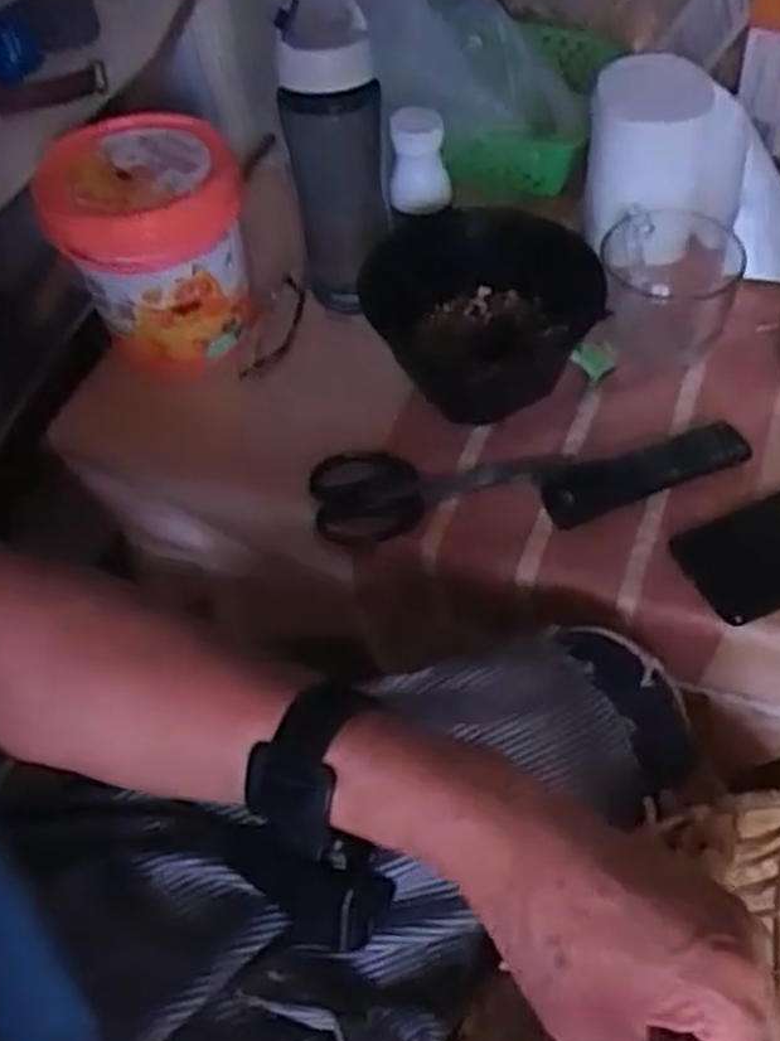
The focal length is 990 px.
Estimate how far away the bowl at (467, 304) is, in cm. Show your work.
Endpoints: (357, 296), (607, 296)
Physical span ≈ 18.1 cm
Span in pixels = 607 − 357 = 250 px
Depth = focal length × physical span ÷ span in pixels = 990 × 18.1 ÷ 250 = 71.7 cm
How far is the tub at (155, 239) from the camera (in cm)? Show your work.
Endpoints: (157, 111), (157, 365)
Physical span ≈ 18.2 cm
Span in pixels = 365 − 111 = 254 px
Depth = focal length × physical span ÷ span in pixels = 990 × 18.2 ÷ 254 = 70.9 cm
